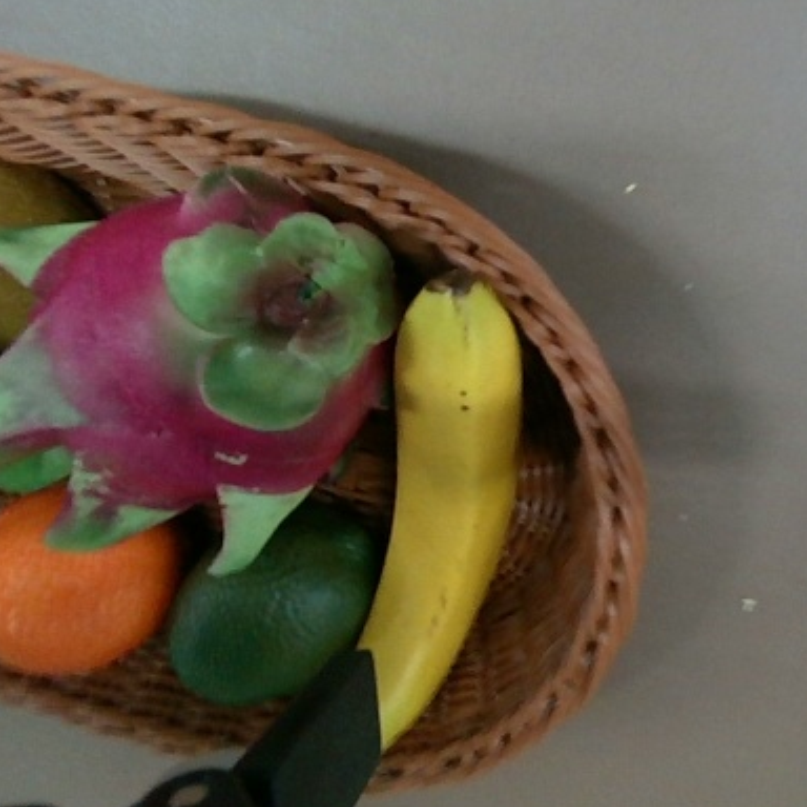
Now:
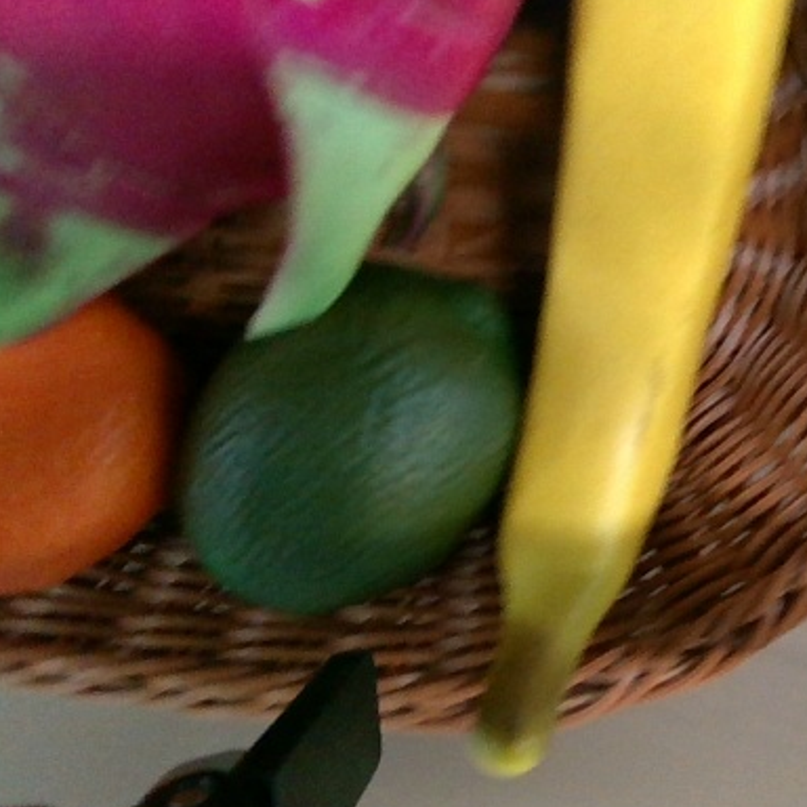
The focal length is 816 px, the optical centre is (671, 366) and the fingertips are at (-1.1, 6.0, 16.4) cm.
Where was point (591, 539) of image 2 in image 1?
[397, 688]
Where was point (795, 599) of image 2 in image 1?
[509, 740]
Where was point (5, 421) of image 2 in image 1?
[79, 586]
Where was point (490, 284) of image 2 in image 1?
[370, 518]
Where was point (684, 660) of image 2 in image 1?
[444, 765]
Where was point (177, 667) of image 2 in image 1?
[154, 723]
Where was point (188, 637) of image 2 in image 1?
[163, 705]
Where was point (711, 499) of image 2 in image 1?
[489, 664]
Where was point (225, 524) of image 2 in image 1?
[188, 652]
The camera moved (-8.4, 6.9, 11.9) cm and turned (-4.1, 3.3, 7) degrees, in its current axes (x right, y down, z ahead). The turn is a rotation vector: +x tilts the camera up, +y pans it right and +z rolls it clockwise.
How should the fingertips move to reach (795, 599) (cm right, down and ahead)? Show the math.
Same point in image 1: (509, 740)
Lens distortion: small
Without the rotation = (509, 740) rotated by (4.1, -3.3, -7) degrees = (508, 695)
Parallax in x = 508 − 795 = -287 px
Pixels from centre = 508 − 671 = -163 px
Depth = (focal length × move right − pixels from centre × move ahead) ÷ parallax = (816 × (-8.4) − (-163) × 11.9) ÷ (-287) = (-6854.4 − (-1939.7)) ÷ (-287) = -4914.7 ÷ (-287) = 17.1 cm
Right of the camera = (x − centre x) × depth ÷ focal length = (795 − 671) × 17.1 ÷ 816 = 2.6 cm
Down from the camera = (y − centre y) × depth ÷ focal length = (599 − 366) × 17.1 ÷ 816 = 4.9 cm
From the fingertips = (right, down, depth) − fingertips = (2.6, 4.9, 17.1) − (-1.1, 6.0, 16.4) = (3.7, -1.1, 0.7) cm
Is that point where the fingertips would close? maybe
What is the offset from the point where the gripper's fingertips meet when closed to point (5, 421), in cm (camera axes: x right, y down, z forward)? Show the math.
Same point in image 1: (79, 586)
Lens distortion: small
Without the rotation = (79, 586) rotated by (4.1, -3.3, -7) degrees = (46, 607)
Parallax in y = 607 − 421 = 186 px
Pixels from centre = 607 − 366 = 241 px
Depth = (focal length × move down − pixels from centre × move ahead) ÷ parallax = (816 × 6.9 − 241 × 11.9) ÷ 186 = (5630.4 − 2867.9) ÷ 186 = 2762.5 ÷ 186 = 14.9 cm
Right of the camera = (x − centre x) × depth ÷ focal length = (5 − 671) × 14.9 ÷ 816 = -12.2 cm
Down from the camera = (y − centre y) × depth ÷ focal length = (421 − 366) × 14.9 ÷ 816 = 1.0 cm
From the fingertips = (right, down, depth) − fingertips = (-12.2, 1.0, 14.9) − (-1.1, 6.0, 16.4) = (-11.1, -5.0, -1.5) cm
Is that point where the fingertips would close? no
